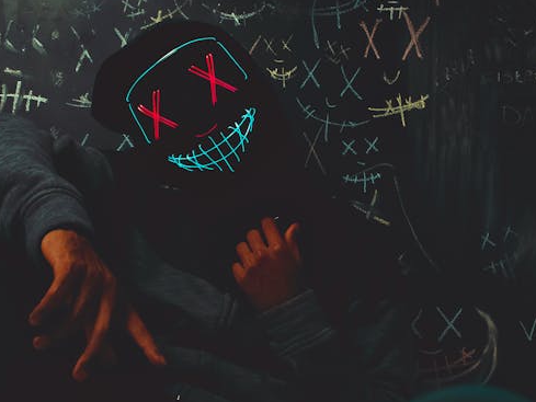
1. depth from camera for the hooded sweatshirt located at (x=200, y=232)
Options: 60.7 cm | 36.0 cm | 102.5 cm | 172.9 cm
172.9 cm
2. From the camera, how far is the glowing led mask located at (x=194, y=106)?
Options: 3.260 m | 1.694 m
1.694 m
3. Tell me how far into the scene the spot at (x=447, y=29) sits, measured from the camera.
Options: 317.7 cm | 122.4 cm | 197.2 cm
197.2 cm
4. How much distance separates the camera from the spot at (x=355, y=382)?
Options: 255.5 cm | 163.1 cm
163.1 cm
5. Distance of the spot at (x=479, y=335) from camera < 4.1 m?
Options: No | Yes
Yes
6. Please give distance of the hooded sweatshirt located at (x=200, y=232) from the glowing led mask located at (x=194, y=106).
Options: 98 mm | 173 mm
173 mm
